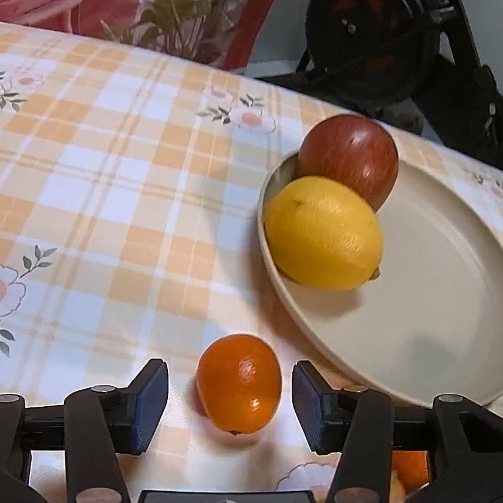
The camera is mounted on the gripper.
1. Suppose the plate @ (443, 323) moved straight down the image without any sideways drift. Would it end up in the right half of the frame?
Yes
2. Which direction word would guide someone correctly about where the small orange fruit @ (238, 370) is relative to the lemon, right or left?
Left
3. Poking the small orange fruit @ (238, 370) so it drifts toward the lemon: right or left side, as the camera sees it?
Left
